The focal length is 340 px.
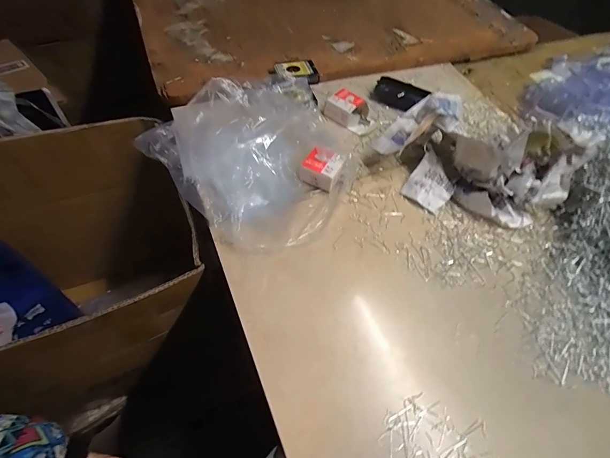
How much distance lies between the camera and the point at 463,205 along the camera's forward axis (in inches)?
19.97

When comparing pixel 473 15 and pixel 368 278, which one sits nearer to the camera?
pixel 368 278

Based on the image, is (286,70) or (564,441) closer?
(564,441)

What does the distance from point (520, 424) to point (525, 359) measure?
72 millimetres

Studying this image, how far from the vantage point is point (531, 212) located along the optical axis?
1.704ft

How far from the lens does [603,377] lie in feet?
1.25

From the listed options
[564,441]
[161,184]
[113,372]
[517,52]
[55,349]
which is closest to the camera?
[564,441]

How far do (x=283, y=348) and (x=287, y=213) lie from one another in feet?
0.59

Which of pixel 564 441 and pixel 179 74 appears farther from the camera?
pixel 179 74

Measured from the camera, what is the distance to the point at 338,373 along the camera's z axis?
36.6 cm

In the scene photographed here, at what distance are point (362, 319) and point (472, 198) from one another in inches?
9.71

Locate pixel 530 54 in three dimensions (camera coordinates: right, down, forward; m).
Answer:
(0.527, -0.409, 0.794)

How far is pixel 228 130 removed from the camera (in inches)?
19.60

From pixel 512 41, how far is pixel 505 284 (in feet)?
2.04

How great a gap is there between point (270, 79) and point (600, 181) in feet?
1.68

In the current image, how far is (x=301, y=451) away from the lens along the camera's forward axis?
320 mm

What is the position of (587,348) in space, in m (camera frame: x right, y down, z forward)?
(0.331, 0.139, 0.397)

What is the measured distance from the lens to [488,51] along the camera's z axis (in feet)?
2.47

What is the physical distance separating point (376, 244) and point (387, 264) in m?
0.03

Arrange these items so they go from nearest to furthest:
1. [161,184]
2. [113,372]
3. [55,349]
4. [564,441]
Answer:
[564,441] → [55,349] → [113,372] → [161,184]

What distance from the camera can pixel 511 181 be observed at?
0.48 m

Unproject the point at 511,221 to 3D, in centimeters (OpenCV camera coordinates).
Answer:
(29.8, -1.0, 48.9)

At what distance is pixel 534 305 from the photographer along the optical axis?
42.6 cm
